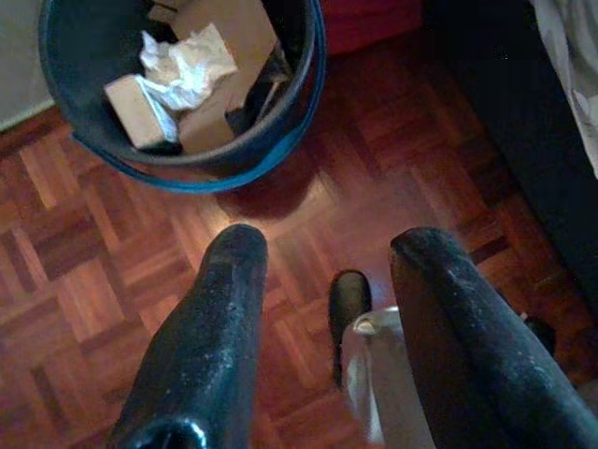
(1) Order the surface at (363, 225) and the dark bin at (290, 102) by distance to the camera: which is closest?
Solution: The dark bin at (290, 102)
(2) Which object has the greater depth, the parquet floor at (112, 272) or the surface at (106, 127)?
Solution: The parquet floor at (112, 272)
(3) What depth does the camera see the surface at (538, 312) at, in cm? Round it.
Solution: 62 cm
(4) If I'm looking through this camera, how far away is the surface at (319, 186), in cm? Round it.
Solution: 65 cm
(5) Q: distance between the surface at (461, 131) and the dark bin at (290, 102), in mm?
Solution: 391 mm
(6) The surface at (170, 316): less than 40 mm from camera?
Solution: No
